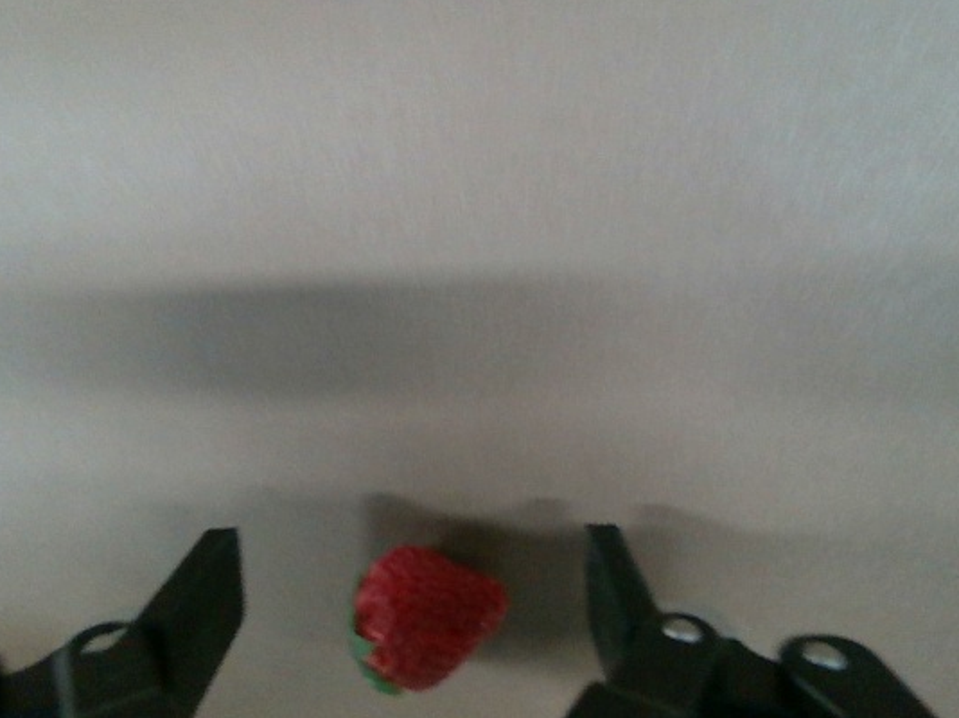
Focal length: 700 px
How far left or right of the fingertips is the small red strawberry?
0.4 centimetres to the right

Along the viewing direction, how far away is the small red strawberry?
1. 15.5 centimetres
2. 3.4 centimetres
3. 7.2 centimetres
1. 15.5 centimetres

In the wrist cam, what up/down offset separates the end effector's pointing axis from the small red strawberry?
1.0 centimetres down

